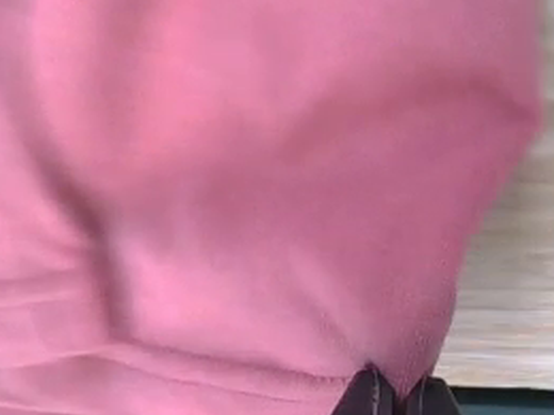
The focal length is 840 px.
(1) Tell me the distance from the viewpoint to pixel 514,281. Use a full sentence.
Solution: From where the picture was taken, pixel 514,281 is about 181 millimeters away.
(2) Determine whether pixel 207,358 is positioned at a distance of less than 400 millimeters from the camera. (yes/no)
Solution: yes
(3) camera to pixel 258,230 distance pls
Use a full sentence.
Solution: The camera depth at pixel 258,230 is 183 millimeters.
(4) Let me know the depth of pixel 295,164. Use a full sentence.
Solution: As far as I can tell, pixel 295,164 is 179 millimeters from the camera.
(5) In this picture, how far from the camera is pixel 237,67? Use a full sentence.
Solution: The distance from the camera to pixel 237,67 is 181 millimeters.
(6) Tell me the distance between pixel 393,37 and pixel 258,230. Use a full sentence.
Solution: The real-world distance between pixel 393,37 and pixel 258,230 is approximately 50 millimeters.
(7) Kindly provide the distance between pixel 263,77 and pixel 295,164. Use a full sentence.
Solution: A straight line from pixel 263,77 to pixel 295,164 would be 19 millimeters long.
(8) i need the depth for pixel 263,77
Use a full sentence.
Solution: The camera sees pixel 263,77 at a depth of 179 millimeters.
